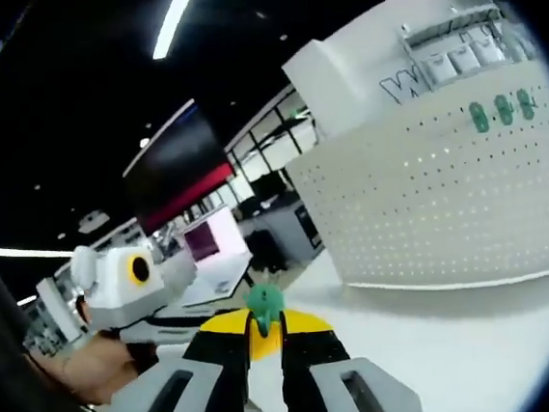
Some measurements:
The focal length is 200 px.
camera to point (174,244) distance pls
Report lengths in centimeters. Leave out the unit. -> 436.5
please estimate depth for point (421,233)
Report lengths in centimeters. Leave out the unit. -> 30.8
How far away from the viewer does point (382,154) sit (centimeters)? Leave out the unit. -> 30.7
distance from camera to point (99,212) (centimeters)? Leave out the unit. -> 381.8
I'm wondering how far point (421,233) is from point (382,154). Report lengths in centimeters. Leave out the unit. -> 16.2
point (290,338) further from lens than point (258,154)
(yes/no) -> No.
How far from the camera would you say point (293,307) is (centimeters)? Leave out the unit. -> 55.4
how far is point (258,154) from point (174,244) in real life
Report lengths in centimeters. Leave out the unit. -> 300.3
